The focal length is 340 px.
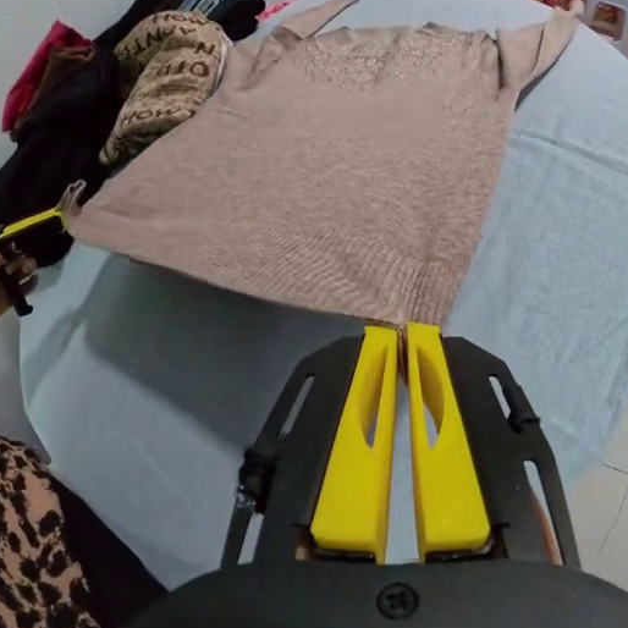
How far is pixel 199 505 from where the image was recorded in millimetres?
299

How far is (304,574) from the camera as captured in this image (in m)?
0.047

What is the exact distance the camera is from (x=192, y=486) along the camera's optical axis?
304mm

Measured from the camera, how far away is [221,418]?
1.017 feet

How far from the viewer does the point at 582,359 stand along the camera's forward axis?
8.26 inches

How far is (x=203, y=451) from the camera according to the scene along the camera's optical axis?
30.7 centimetres

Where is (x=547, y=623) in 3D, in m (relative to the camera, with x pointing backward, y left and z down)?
(-0.029, -0.032, 0.047)

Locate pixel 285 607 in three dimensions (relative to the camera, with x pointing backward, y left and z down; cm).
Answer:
(-4.3, 0.8, 4.6)

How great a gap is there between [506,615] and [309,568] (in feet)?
0.109

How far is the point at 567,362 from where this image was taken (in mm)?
214

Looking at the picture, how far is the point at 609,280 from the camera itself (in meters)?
0.213

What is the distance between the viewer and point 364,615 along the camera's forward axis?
40 millimetres

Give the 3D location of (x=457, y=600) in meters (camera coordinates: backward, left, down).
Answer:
(-0.038, -0.019, 0.045)
